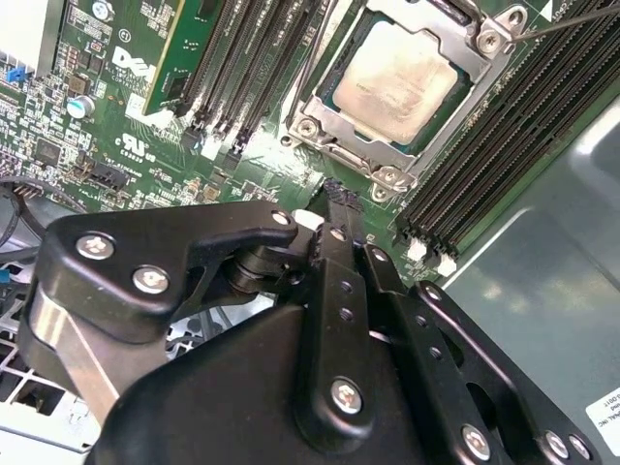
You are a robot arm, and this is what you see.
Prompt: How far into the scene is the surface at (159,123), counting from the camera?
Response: about 6.4 inches

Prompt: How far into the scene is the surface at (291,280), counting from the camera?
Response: about 4.5 inches

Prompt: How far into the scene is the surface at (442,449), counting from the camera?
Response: about 2.5 inches

